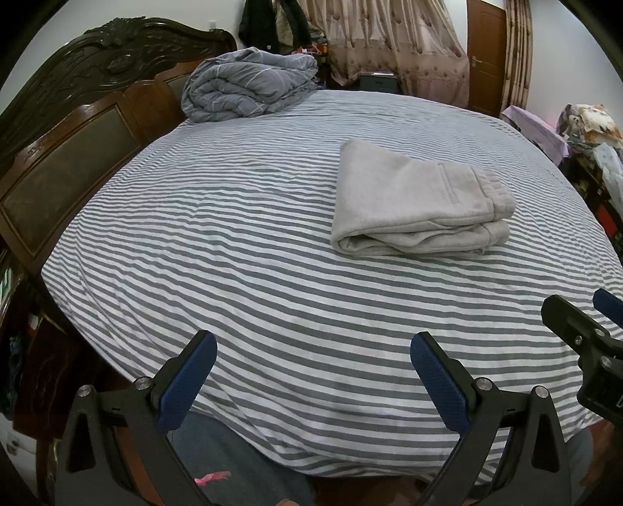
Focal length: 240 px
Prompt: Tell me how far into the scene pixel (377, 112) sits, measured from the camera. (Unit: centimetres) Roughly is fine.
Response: approximately 83 cm

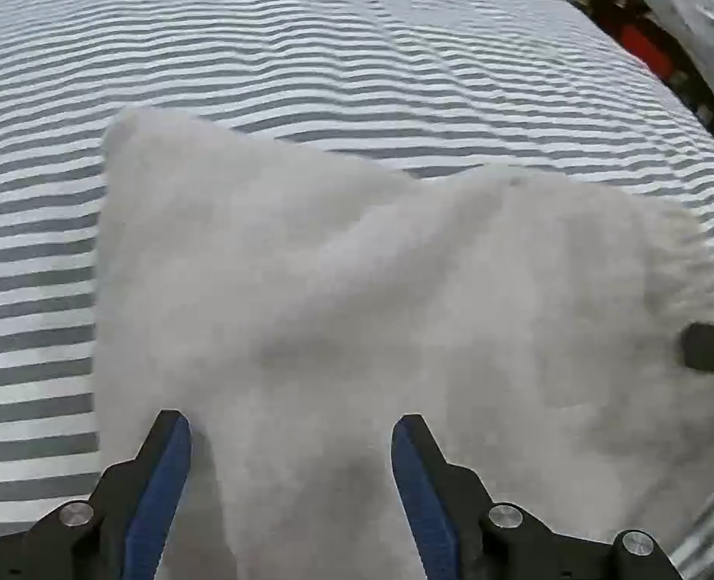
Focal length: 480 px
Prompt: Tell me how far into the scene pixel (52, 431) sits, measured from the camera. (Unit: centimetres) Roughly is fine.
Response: approximately 16 cm

